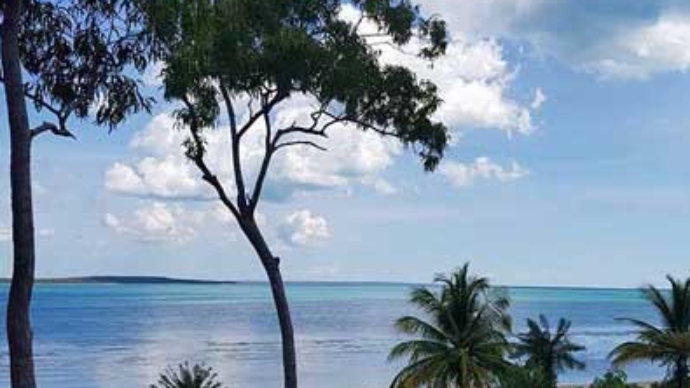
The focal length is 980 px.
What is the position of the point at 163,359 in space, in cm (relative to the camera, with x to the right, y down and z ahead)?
(-1332, 1212, 7289)

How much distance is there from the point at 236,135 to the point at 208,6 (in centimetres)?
588

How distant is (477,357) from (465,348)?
0.54 m

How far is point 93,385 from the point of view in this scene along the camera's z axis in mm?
57913

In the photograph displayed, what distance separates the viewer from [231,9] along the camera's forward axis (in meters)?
17.6

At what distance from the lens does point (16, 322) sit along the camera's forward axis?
8.25 meters

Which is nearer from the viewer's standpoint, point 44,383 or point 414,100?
point 414,100

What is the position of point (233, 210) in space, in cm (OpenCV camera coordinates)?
(-224, 33, 1985)

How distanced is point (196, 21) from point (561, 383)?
165ft

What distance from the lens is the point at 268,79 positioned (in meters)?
19.6

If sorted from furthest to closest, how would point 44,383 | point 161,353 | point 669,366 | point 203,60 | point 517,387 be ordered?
1. point 161,353
2. point 44,383
3. point 669,366
4. point 517,387
5. point 203,60

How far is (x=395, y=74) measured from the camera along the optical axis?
2058 cm

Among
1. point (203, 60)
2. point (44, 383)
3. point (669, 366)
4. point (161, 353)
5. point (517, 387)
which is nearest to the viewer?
point (203, 60)

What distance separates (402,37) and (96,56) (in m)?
11.5

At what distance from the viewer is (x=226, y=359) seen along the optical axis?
7489 centimetres

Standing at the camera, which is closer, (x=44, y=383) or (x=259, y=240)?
(x=259, y=240)

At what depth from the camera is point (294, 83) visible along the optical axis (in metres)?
19.5

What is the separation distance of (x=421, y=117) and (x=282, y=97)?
10.2 feet

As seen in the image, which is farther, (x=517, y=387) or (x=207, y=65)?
(x=517, y=387)

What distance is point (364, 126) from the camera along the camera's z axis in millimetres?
21014

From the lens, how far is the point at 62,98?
992 centimetres

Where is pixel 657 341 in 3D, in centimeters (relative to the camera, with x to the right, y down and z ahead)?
(940, 444, 2915)

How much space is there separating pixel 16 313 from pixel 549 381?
1838cm
